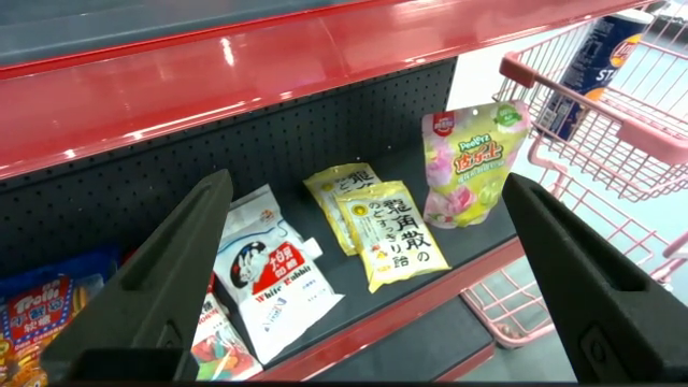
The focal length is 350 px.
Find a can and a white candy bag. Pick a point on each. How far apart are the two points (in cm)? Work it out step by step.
Can: pixel (603, 54), depth ≈ 52.4 cm
White candy bag: pixel (273, 281), depth ≈ 49.6 cm
Difference in the image plane ≈ 59.1 cm
Depth difference = 52.4 − 49.6 = 2.8 cm
Total distance = √(difference in the image plane² + depth difference²) = √(59.1² + 2.8²) = 59.2 cm
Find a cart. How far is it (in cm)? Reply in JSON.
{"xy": [629, 145], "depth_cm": 47.9}
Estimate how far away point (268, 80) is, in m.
0.176
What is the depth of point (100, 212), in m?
0.521
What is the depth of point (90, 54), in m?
0.143
